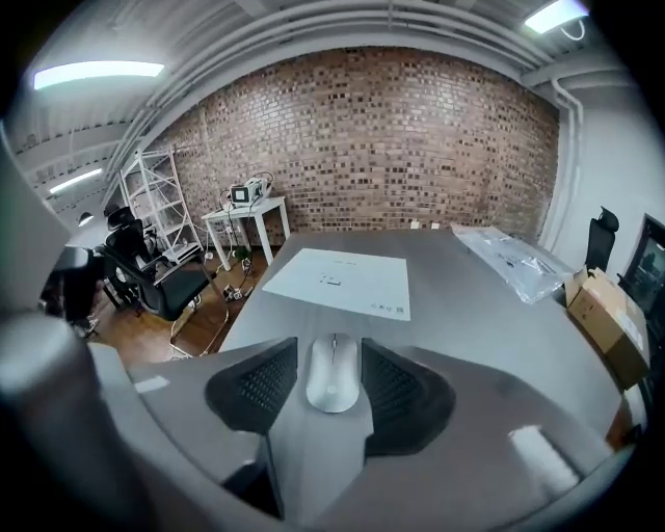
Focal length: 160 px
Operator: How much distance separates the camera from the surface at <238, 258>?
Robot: Approximately 218 centimetres
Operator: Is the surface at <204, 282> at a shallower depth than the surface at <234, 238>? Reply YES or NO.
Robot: YES
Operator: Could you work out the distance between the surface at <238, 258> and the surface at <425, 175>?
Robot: Approximately 266 centimetres
